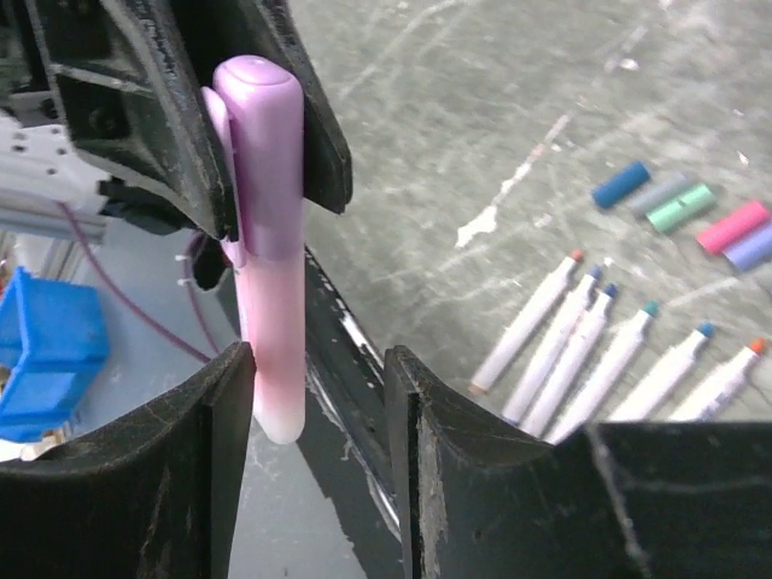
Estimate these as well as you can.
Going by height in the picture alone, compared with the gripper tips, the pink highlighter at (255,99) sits higher.
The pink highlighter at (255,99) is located 7.3 centimeters from the end effector's fingertips.
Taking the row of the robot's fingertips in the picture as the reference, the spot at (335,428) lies below it.
